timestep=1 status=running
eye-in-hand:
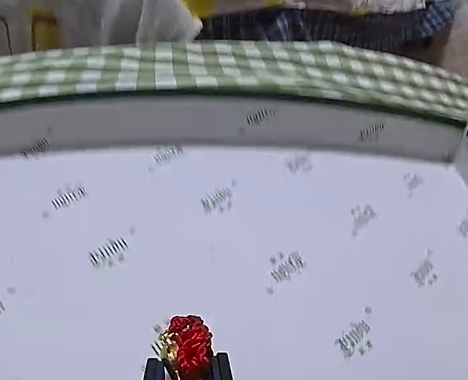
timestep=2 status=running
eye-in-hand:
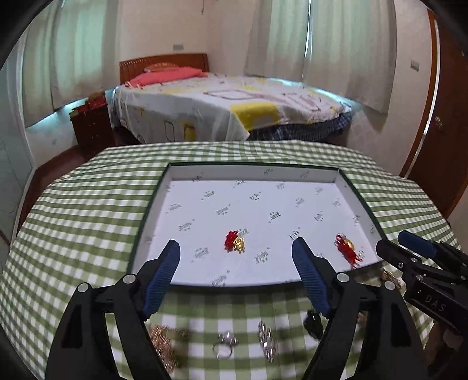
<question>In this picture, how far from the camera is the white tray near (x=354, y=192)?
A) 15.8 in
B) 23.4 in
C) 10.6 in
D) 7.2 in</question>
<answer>C</answer>
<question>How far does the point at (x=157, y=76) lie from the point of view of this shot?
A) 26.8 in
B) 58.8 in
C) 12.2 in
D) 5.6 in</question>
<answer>B</answer>
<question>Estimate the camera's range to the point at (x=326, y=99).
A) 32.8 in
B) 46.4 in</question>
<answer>B</answer>
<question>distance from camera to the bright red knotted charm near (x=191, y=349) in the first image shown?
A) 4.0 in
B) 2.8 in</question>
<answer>A</answer>
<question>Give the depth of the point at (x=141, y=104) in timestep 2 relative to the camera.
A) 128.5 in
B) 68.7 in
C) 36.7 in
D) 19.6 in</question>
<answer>C</answer>
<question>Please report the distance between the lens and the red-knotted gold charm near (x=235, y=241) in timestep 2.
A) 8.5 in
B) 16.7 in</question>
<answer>A</answer>
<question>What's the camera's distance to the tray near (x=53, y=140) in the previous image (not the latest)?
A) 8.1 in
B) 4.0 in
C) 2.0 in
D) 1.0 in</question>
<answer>A</answer>
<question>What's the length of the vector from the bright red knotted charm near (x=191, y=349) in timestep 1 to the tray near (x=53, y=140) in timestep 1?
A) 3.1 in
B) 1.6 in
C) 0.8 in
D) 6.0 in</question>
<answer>D</answer>
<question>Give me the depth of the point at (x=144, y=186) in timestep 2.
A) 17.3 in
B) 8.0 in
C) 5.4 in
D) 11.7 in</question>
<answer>D</answer>
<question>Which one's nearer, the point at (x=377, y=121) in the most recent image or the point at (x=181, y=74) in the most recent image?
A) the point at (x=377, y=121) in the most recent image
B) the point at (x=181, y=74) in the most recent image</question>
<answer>A</answer>
